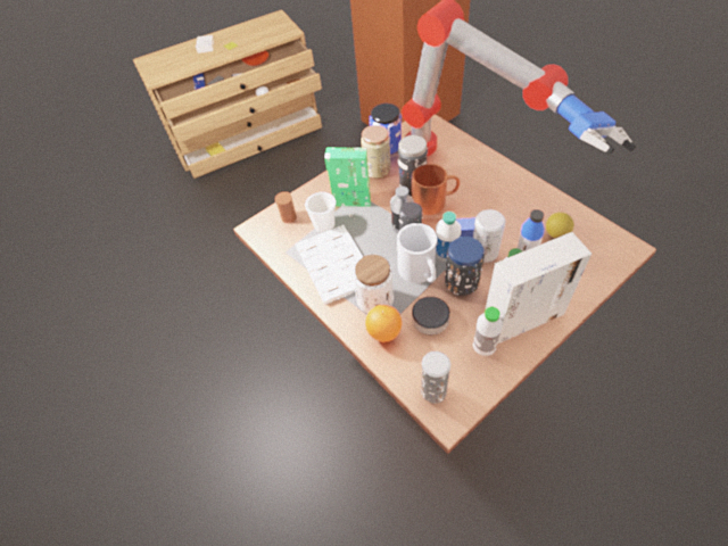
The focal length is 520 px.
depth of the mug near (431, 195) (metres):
1.31
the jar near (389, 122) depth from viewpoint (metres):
1.42
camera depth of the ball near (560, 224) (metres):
1.24
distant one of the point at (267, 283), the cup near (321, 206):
point at (267, 283)
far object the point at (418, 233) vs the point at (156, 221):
point at (156, 221)
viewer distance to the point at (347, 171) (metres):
1.30
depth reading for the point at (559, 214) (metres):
1.25
